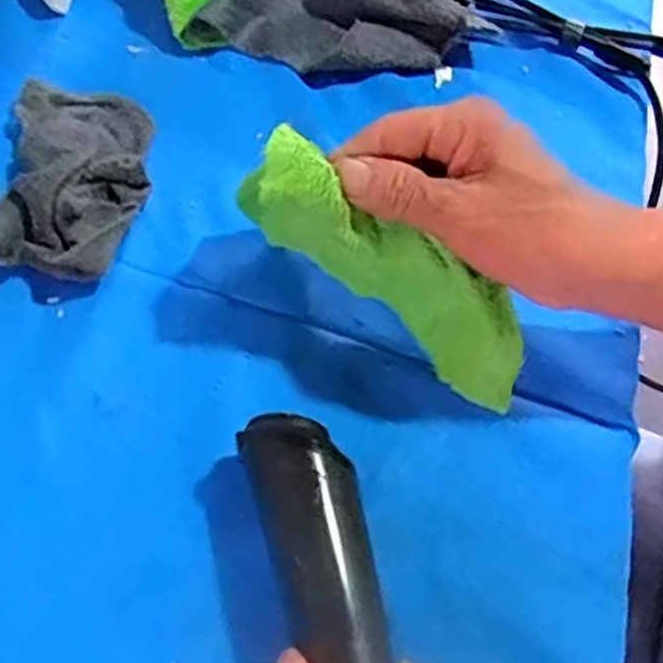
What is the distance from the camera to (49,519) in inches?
13.75

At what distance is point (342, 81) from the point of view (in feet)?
1.542

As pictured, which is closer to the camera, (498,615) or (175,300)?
(498,615)

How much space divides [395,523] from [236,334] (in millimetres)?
118

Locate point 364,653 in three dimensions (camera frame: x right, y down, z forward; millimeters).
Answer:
(12, 115, 289)

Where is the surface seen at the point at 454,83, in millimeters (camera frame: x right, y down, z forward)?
(75, -151, 473)

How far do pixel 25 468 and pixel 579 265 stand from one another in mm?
253

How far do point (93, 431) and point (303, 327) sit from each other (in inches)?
4.24

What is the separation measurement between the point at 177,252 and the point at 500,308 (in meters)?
0.170

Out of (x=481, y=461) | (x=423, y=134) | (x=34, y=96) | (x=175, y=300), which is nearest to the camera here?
(x=423, y=134)

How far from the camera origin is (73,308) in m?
0.394

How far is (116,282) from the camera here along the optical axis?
15.77 inches

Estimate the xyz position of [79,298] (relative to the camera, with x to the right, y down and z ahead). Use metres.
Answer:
(-0.124, -0.016, 0.396)

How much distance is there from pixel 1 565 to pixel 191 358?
0.386ft

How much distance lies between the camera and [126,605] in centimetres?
33.0

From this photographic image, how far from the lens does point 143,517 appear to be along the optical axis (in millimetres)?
348

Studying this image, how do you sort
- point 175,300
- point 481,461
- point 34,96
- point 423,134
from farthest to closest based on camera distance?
1. point 34,96
2. point 175,300
3. point 481,461
4. point 423,134

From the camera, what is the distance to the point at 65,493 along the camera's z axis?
35.5 cm

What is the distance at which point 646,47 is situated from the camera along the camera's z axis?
0.471 m

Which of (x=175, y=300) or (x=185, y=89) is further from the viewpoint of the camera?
(x=185, y=89)

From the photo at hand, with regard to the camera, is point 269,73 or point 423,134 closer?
point 423,134

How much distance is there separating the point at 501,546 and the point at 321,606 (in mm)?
91

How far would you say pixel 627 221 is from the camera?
30.3 centimetres
